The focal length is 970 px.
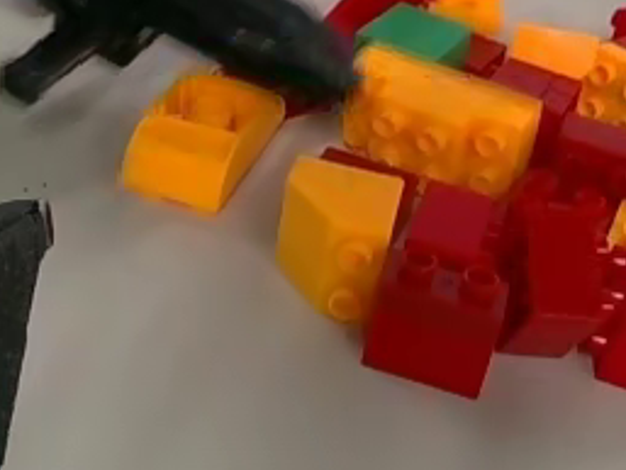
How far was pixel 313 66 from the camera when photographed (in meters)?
0.301

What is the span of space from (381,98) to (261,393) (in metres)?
0.103

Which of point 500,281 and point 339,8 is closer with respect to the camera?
point 500,281

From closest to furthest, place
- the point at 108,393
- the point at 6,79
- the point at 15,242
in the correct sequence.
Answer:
the point at 15,242, the point at 108,393, the point at 6,79

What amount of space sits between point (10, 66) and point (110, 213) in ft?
0.200

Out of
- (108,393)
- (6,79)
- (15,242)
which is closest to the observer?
(15,242)

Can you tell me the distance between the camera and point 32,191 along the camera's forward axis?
0.969 feet

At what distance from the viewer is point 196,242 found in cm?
28.9

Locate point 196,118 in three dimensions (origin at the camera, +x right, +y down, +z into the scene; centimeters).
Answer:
(-3.7, -3.7, 30.3)

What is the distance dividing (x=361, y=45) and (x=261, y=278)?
4.05 inches

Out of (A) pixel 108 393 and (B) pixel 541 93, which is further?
(B) pixel 541 93

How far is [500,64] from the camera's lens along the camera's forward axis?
1.158 feet

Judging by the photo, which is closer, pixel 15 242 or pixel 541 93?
pixel 15 242

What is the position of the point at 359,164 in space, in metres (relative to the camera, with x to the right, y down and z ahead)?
(0.014, -0.022, 0.291)

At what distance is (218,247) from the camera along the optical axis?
0.946ft

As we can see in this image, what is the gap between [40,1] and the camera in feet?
1.020

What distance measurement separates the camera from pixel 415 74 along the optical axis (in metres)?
0.306

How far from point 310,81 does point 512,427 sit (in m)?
0.124

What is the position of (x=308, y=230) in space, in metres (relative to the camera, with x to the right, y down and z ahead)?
(-0.001, -0.002, 0.264)

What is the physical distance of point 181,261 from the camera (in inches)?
11.13

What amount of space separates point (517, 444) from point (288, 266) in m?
0.081

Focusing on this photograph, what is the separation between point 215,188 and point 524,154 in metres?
0.099

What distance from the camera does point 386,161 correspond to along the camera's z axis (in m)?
0.306
